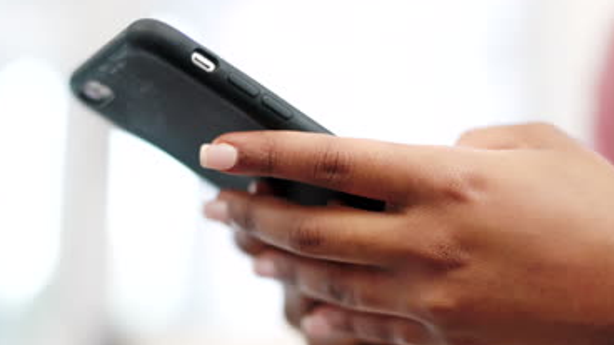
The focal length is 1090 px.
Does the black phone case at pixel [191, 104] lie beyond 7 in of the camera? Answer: yes
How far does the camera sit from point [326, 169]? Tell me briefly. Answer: The camera sees point [326, 169] at a depth of 34.4 cm.
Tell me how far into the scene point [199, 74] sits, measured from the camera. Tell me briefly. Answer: From the lens, point [199, 74] is about 35.1 cm away.
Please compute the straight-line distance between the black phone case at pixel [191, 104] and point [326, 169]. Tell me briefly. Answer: The black phone case at pixel [191, 104] and point [326, 169] sit about 6.1 cm from each other.
